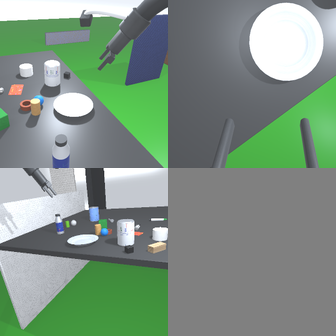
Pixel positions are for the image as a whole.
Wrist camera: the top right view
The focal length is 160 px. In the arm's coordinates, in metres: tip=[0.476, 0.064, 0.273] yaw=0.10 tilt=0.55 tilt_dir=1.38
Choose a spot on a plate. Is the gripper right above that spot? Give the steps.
Plate: at (286, 41)
Going straight down, the gripper lands at: (253, 83)
Gap right in the image: about 0.076 m
Gap up in the image: about 0.092 m
Image right, in the arm's axes = (cos(yaw), sin(yaw)) = (cos(0.10), sin(0.10)) = (0.995, 0.100)
Image up, in the arm's axes = (-sin(yaw), cos(yaw)) = (-0.100, 0.995)
Move = gap right * image right + gap up * image up = 0.076 * (0.995, 0.100) + 0.092 * (-0.100, 0.995) = (0.066, 0.099) m
Goal = tip + move = (0.476, 0.064) + (0.066, 0.099) = (0.542, 0.163) m
Distance to move = sqrt(0.066^2 + 0.099^2) = 0.119 m
Lined up (within 0.02 m)? 0.119 >= 0.02, so no
